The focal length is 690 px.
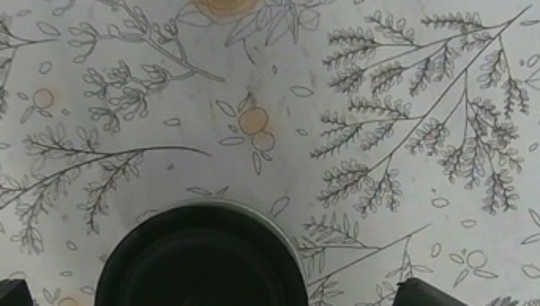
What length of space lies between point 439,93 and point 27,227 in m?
0.190

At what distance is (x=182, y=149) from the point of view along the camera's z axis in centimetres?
30.0

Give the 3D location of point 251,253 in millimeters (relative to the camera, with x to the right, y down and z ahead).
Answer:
(-5, 28, 188)

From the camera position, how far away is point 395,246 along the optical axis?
0.300m

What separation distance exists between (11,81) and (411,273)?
196mm

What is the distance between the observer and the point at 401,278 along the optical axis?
0.981 feet

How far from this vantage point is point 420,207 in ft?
0.987

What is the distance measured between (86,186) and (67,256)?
3.2 cm

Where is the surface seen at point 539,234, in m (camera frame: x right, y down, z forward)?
(0.115, 0.036, 0.301)

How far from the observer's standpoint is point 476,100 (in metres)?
0.303

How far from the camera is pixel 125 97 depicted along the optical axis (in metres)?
0.301

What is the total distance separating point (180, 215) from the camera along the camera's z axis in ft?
0.624

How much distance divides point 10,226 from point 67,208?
0.027 metres

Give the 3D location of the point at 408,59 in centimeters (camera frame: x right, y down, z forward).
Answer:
(5.8, -4.0, 30.3)

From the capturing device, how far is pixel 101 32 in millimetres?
302

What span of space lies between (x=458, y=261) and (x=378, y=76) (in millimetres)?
87

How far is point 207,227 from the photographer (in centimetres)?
18.9

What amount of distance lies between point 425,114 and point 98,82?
0.469 feet
